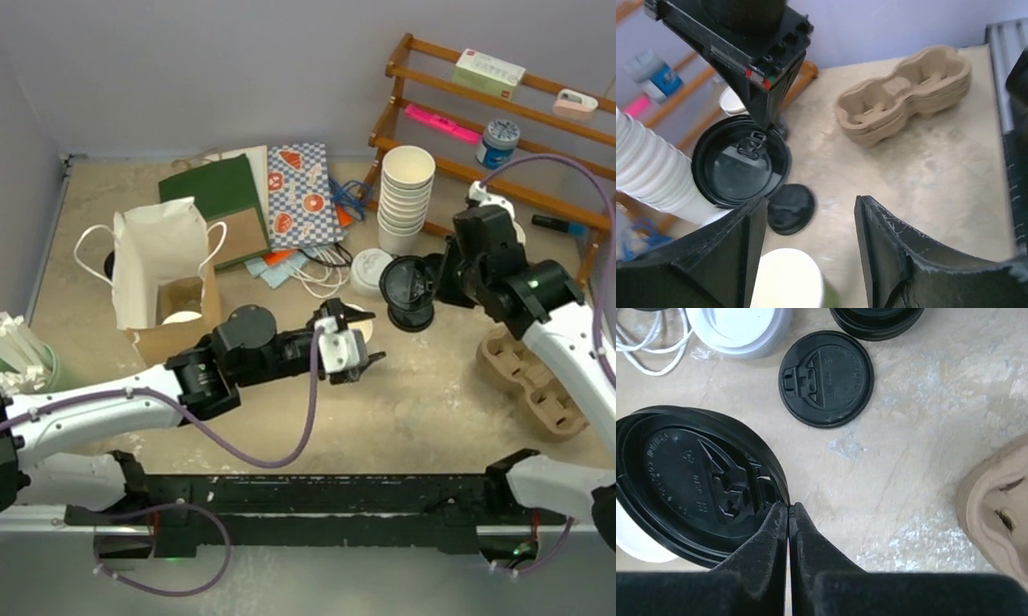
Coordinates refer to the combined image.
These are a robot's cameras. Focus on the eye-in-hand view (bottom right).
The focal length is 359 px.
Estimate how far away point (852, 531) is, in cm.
35.8
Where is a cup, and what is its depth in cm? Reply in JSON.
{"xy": [630, 535], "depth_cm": 29.2}
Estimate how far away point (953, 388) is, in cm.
31.8
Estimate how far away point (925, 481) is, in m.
0.336
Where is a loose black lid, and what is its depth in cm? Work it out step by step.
Location: (826, 377)
Endpoints: (826, 330), (826, 428)
Apparent size = 428 - 330 = 98 px
Real size ≈ 8.7 cm
Depth = focal length · real size / apparent size = 359 · 8.7 / 98 = 31.9 cm
